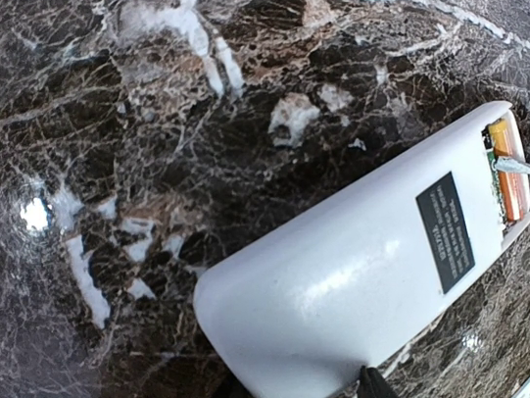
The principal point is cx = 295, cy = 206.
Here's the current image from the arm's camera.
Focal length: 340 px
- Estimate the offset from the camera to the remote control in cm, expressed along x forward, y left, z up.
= (8.5, -1.7, -1.8)
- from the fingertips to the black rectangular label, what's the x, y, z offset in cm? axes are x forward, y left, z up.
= (0.3, -4.3, 4.6)
